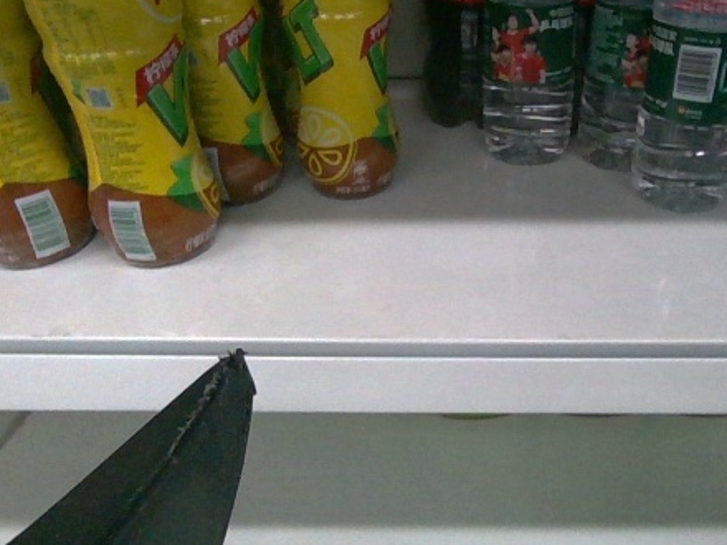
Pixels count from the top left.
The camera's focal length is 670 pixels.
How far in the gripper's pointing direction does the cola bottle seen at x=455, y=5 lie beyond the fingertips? Approximately 16.7 in.
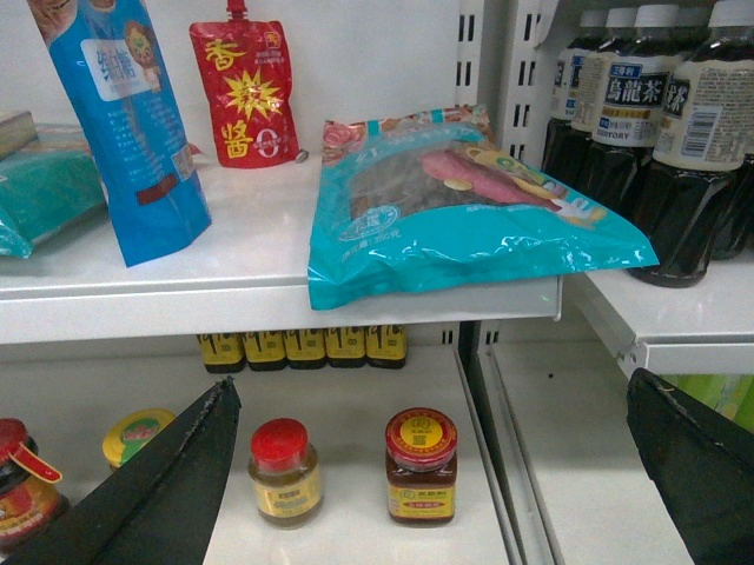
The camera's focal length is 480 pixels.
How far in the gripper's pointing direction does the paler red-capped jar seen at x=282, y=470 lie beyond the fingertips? Approximately 8.8 in.
